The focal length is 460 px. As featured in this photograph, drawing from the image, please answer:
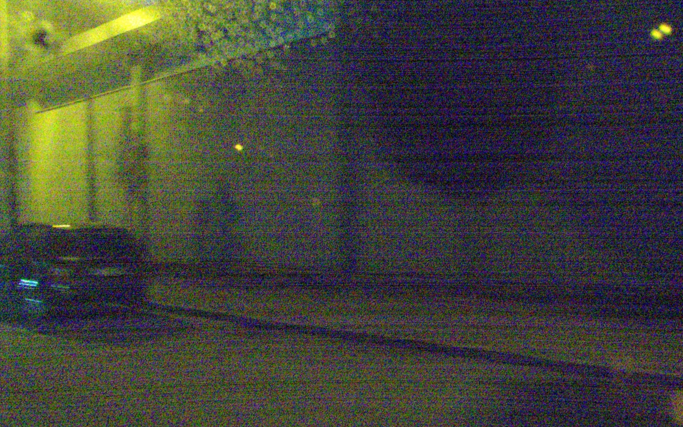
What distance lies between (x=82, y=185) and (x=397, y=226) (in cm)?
1403

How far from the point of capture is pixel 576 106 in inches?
323

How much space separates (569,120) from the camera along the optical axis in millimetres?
8261

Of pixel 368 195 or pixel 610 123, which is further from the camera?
pixel 368 195

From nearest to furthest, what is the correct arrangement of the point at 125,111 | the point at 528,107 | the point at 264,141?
the point at 528,107 → the point at 264,141 → the point at 125,111

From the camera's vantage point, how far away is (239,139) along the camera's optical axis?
535 inches

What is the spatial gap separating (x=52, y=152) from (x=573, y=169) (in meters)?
20.2

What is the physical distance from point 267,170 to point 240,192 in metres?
1.22

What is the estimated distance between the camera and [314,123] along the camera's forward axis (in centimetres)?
1190

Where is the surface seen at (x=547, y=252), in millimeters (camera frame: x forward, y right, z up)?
(8513, 3990, -720)

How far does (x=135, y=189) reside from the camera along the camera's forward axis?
46.9 feet

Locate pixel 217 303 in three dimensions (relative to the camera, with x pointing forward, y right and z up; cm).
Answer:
(846, -221, -157)

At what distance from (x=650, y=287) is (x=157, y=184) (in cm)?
1437

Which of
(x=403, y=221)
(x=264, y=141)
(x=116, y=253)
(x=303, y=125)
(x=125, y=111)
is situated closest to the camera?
(x=116, y=253)

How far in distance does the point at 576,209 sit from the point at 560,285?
4.65 ft

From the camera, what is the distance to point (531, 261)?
8.69 metres

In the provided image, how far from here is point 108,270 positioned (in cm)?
779

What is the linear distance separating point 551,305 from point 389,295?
2851 millimetres

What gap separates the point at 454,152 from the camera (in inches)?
311

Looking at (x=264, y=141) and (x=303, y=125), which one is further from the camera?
(x=264, y=141)

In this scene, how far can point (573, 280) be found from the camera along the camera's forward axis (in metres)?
8.22

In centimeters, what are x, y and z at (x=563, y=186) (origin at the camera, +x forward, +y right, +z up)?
(834, 421, 51)

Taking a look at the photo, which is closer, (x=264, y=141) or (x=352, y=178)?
(x=352, y=178)
